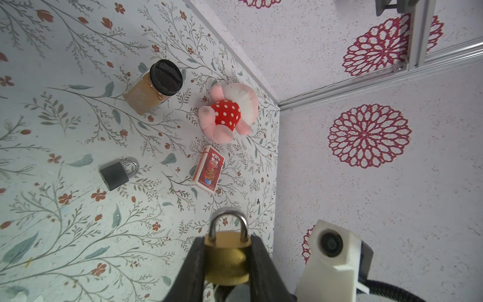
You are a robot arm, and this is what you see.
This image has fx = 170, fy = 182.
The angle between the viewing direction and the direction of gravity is 53°.
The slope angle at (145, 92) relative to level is 87°.
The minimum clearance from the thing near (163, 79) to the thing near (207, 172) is 13.9 cm.
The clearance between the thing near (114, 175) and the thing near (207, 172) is 10.9 cm.
